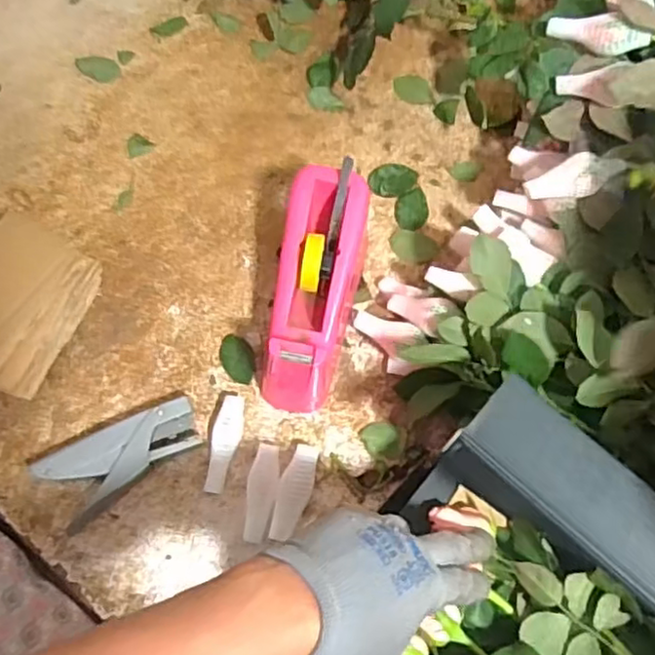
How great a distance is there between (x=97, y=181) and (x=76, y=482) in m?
0.31

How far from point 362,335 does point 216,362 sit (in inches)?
5.65

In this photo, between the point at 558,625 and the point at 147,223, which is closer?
the point at 558,625

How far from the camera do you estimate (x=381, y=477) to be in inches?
23.94

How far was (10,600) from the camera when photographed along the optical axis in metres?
0.51

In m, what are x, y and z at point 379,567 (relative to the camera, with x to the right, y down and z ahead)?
(0.030, 0.138, 0.377)

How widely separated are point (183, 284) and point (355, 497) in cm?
26.9

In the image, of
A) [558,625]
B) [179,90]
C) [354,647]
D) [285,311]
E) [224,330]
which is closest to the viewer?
[354,647]

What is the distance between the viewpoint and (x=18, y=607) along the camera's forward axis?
1.665 feet

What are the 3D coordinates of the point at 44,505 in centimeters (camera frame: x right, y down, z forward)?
(-25.6, 16.1, 58.0)

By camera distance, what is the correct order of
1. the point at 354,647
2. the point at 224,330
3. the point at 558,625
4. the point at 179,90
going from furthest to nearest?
the point at 179,90 → the point at 224,330 → the point at 558,625 → the point at 354,647

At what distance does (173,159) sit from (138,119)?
0.214ft

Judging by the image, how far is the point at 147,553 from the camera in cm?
57.3

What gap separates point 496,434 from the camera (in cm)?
46.6

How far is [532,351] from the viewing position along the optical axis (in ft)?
1.80

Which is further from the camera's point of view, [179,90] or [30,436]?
[179,90]

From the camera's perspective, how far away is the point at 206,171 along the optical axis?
0.71 metres

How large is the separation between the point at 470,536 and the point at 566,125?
385mm

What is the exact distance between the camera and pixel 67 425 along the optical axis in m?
0.60

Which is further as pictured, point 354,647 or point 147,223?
point 147,223

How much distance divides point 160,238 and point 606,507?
1.557 ft

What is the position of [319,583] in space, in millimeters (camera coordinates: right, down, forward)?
(-5, 139, 355)

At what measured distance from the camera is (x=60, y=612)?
0.53 meters
